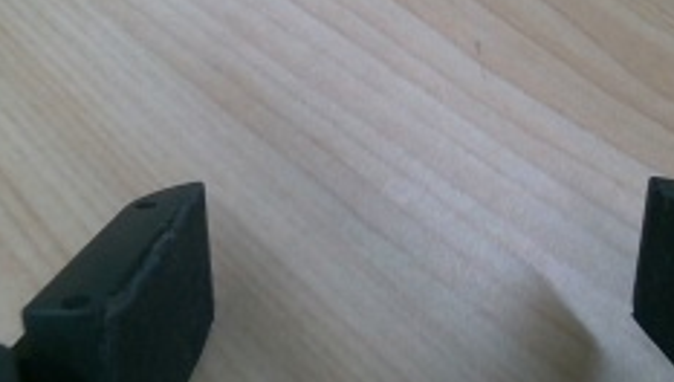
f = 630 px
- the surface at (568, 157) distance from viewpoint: 126 mm
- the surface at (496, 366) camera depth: 108 mm
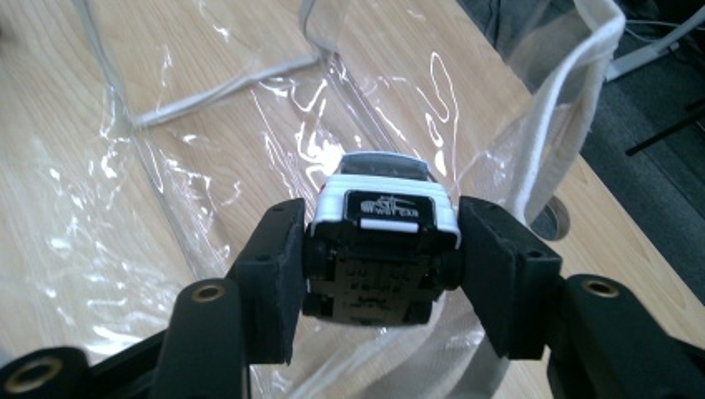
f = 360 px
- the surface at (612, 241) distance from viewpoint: 340 mm
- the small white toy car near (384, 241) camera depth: 89 mm
